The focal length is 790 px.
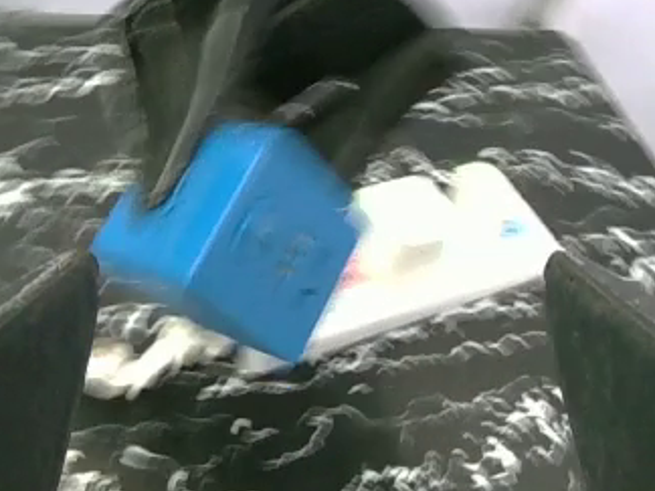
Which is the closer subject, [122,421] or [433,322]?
[122,421]

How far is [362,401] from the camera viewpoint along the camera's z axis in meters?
0.604

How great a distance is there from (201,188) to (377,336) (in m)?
0.408

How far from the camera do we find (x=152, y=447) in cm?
54.8

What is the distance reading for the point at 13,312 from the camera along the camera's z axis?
4.42 inches

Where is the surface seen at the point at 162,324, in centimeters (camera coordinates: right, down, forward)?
(-12.4, 5.8, 60.7)

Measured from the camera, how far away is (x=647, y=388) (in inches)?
4.11

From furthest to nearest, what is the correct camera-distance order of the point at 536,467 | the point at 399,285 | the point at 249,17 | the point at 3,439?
the point at 399,285, the point at 536,467, the point at 249,17, the point at 3,439

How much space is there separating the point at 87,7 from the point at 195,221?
2.250 ft

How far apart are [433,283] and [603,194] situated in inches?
10.13

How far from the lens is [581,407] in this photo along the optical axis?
13.2 cm

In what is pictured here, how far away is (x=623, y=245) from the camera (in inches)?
30.37

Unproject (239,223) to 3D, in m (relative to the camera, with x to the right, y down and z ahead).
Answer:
(-0.027, -0.007, 0.244)

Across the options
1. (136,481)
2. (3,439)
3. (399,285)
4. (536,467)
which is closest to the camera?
(3,439)

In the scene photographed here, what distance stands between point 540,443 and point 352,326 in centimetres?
16.7

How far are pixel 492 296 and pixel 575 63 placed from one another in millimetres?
412

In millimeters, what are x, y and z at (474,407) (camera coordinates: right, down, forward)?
(112, 122, 621)

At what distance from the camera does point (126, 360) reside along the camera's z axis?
0.565m

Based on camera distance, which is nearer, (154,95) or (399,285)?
(154,95)

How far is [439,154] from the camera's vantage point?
0.798 metres

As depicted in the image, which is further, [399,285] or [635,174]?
[635,174]

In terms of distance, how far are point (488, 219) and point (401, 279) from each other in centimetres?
11.4

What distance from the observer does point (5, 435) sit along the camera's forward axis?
10.9 centimetres
